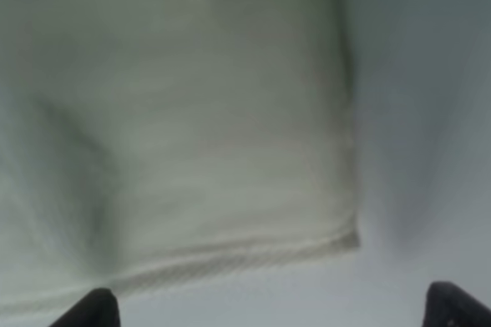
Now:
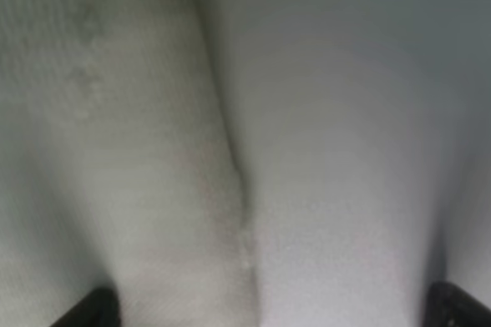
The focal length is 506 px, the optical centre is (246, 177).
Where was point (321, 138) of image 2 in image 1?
[406, 29]
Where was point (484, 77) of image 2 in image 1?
out of view
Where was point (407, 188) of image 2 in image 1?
[480, 77]
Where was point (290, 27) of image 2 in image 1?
out of view
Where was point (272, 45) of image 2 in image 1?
out of view
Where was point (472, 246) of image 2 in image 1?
out of view
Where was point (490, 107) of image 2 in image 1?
out of view
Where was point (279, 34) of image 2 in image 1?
out of view
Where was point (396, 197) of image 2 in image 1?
[470, 85]
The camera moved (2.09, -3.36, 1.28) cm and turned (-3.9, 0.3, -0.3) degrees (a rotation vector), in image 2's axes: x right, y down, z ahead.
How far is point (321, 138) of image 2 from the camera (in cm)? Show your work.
Same point in image 1: (406, 29)
Lens distortion: small
With the camera's turn undone = (406, 29) rotated by (3.9, -0.3, 0.3) degrees = (408, -8)
Disparity in y = -8 − 138 = -146 px
Pixels from centre = -8 − 177 = -185 px
Depth = (focal length × move down − pixels from centre × move ahead) ÷ disparity = (506 × (-3.36) − (-185) × 1.28) ÷ (-146) = (-1700.16 − (-236.8)) ÷ (-146) = -1463.36 ÷ (-146) = 10.0 cm
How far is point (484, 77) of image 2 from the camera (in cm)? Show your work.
Same point in image 1: out of view, so can't triangulate
Depth ≈ 9.6 cm
